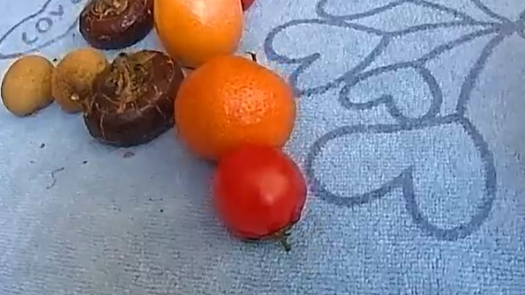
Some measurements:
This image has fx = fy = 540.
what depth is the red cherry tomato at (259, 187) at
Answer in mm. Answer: roughly 152 mm
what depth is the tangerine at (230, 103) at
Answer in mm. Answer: roughly 165 mm
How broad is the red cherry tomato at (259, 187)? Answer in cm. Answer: roughly 2.7 cm
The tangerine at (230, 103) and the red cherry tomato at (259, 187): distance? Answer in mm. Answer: roughly 31 mm
